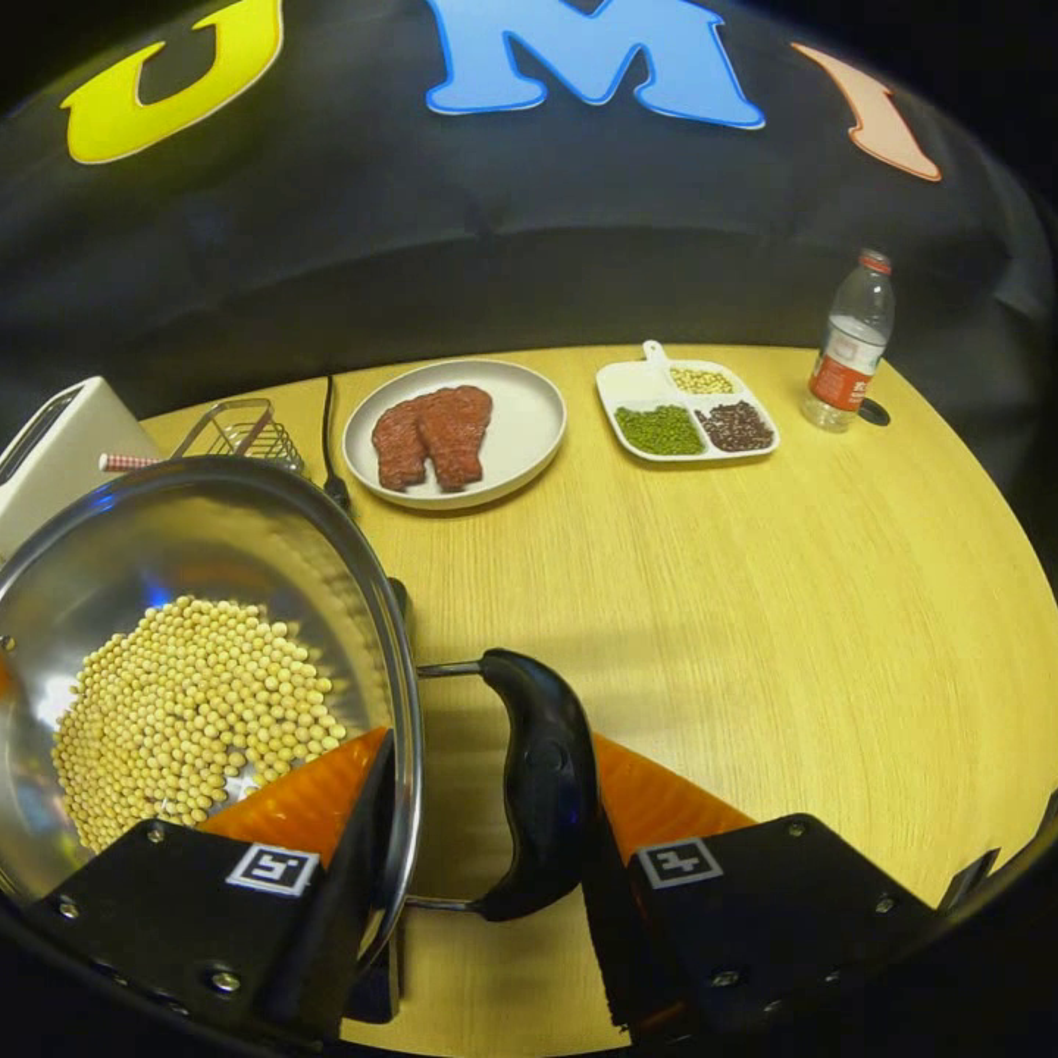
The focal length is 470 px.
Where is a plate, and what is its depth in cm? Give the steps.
Position in the image: (526, 428)
Endpoints: (344, 434), (562, 434)
Size in the image = 562 - 344 = 218 px
Physical size ≈ 20.4 cm
Depth = focal length * physical size / size in the image = 470 * 20.4 / 218 = 44.0 cm
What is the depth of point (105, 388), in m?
0.349
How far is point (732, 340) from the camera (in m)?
0.483
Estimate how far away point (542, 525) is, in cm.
36.1
